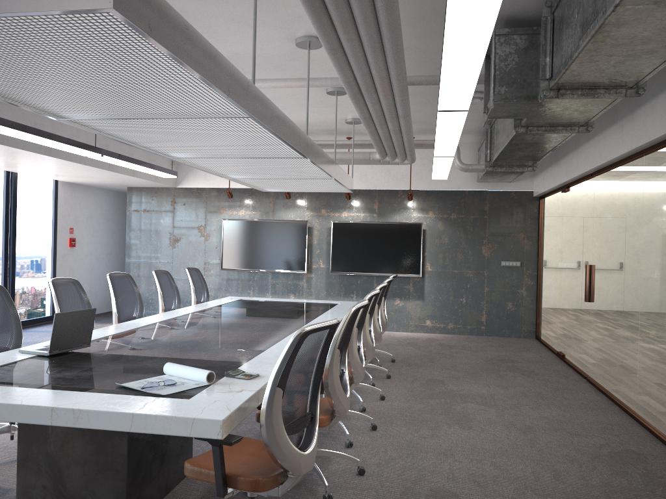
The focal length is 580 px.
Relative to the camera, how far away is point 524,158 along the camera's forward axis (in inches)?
289

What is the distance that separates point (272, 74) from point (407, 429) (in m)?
3.91

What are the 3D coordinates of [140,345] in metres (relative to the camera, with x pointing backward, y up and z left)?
(-4.20, -0.70, 1.40)

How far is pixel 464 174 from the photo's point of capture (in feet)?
33.1

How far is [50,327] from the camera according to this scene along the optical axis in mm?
9821

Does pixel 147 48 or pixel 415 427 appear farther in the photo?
pixel 415 427

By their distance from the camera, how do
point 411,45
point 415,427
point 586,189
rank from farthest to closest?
point 586,189
point 411,45
point 415,427

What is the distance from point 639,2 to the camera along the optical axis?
8.80 feet

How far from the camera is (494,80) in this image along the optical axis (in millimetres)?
4572

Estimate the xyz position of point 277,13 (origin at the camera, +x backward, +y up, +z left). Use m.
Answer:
(-4.61, 1.88, 0.44)

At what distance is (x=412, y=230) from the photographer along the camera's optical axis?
1010 cm

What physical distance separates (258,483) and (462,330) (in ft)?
26.2

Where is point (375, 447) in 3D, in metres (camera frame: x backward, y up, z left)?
(-4.32, -1.49, -0.32)

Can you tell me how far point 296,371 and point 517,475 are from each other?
2.03 metres

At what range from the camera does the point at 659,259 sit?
4.80 meters

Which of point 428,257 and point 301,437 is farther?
point 428,257

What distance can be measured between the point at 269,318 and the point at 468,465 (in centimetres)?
258

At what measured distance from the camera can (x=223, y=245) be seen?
10653 millimetres

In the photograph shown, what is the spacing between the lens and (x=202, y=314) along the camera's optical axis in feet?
19.9

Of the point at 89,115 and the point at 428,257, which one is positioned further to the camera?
the point at 428,257

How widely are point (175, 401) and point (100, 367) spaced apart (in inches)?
37.4

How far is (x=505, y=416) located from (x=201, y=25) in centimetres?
435

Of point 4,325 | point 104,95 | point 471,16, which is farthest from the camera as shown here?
point 4,325
